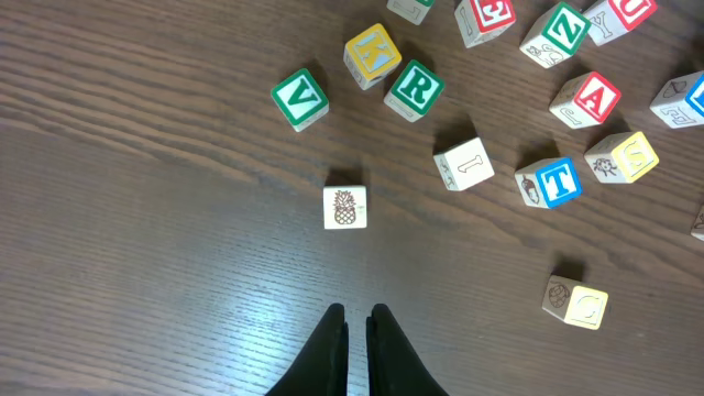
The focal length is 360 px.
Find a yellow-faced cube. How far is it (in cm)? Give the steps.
Position in the image: (372, 55)
Endpoints: (357, 35), (384, 76)
Size in pixels = √((384 - 357)² + (76 - 35)²) = 49 px
Actual size ≈ 3.3 cm
Distance = focal length × actual size / size in pixels = 360 × 3.3 / 49 = 24.2 cm
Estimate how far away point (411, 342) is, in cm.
29.3
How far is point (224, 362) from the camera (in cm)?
28.1
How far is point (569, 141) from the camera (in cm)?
29.5
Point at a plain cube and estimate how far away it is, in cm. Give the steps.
Position in the image: (463, 163)
Endpoints: (442, 175), (486, 156)
Size in pixels = √((486 - 442)² + (175 - 156)²) = 48 px
Actual size ≈ 3.4 cm
Distance = focal length × actual size / size in pixels = 360 × 3.4 / 48 = 25.5 cm
